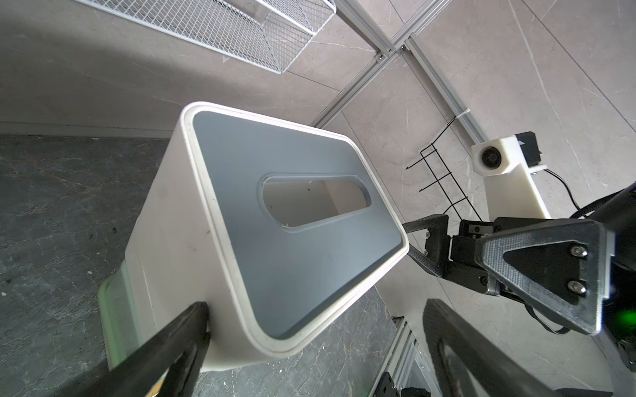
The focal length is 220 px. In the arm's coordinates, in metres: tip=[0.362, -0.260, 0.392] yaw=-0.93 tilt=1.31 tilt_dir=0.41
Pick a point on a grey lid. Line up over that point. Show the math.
Grey lid: pixel (301, 265)
Where the gripper would land: (309, 319)
Error right in the picture ≈ -0.006 m
Error up in the picture ≈ 0.022 m
Picture right, in the arm's axes = (cos(yaw), sin(yaw)) = (cos(-0.93), sin(-0.93)) = (0.598, -0.802)
Picture up, in the arm's axes = (-sin(yaw), cos(yaw)) = (0.802, 0.598)
Move = error right · picture right + error up · picture up = -0.006 · (0.598, -0.802) + 0.022 · (0.802, 0.598) = (0.014, 0.018) m
Goal = tip + move = (0.362, -0.260) + (0.014, 0.018) = (0.376, -0.242) m
Distance to move = √(0.014² + 0.018²) = 0.023 m
Already lined up (within 0.02 m)? 0.023 ≥ 0.02, so no
